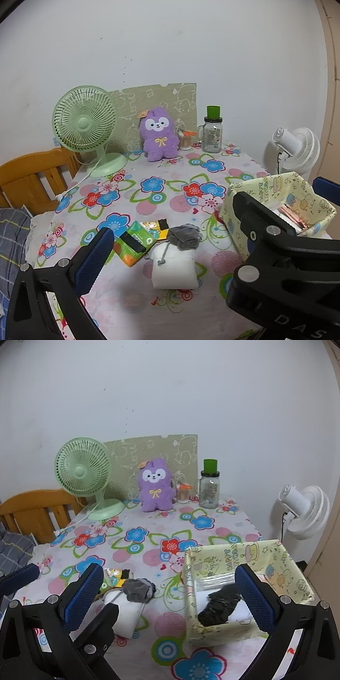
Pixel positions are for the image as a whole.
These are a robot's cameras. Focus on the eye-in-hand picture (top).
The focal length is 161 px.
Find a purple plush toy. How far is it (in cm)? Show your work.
Pixel: (159, 133)
Edge pixels: (141, 137), (175, 130)
Apparent span = sqrt((175 - 141)^2 + (137 - 130)^2) = 35 px
Actual span ≈ 13.0 cm
Distance = focal length * actual span / apparent span = 161 * 13.0 / 35 = 59.8 cm
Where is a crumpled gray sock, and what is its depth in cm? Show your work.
Pixel: (185, 235)
Edge pixels: (167, 239), (201, 235)
Apparent span = sqrt((201 - 167)^2 + (239 - 235)^2) = 34 px
Actual span ≈ 6.1 cm
Distance = focal length * actual span / apparent span = 161 * 6.1 / 34 = 28.9 cm
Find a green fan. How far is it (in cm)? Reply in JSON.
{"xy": [86, 123], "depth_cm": 38.6}
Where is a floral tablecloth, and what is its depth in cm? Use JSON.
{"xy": [152, 188], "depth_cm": 46.1}
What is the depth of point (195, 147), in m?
0.69
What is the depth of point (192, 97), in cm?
63.3
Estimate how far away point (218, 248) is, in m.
0.29
